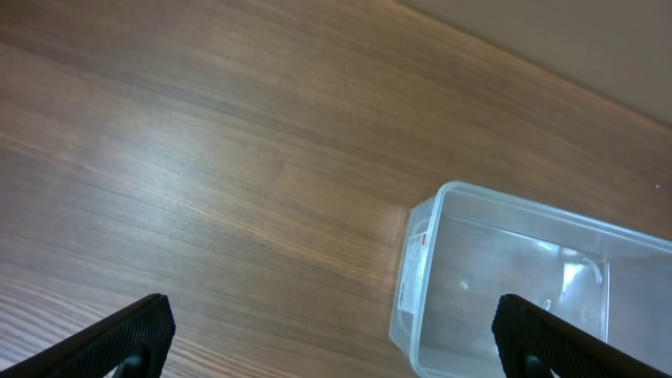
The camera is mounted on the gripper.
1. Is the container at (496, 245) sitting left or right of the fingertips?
right
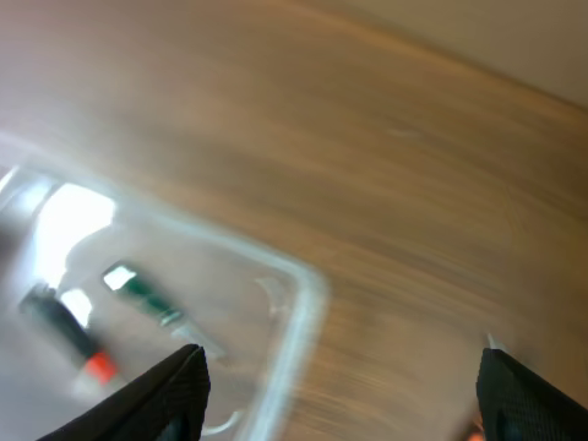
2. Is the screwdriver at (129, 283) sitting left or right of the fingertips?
left
